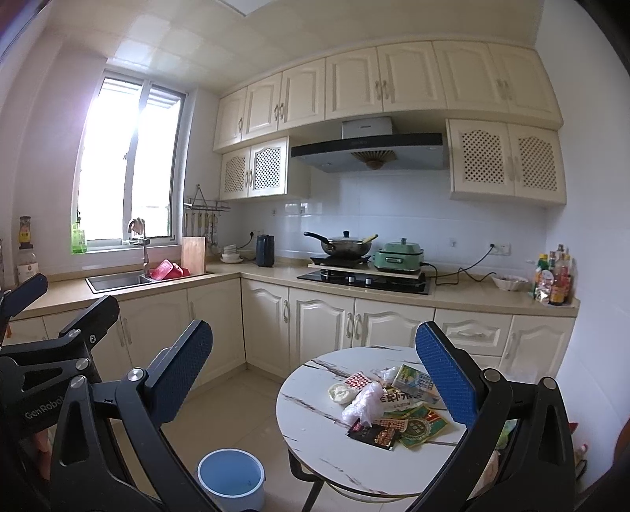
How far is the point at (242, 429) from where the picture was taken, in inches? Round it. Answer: 40 in
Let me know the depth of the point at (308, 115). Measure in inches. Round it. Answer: 56 in
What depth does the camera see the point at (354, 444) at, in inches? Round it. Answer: 13 in
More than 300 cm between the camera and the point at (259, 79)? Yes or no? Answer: no
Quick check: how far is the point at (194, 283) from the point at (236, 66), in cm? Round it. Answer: 171 cm
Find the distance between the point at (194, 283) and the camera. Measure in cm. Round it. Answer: 123 cm
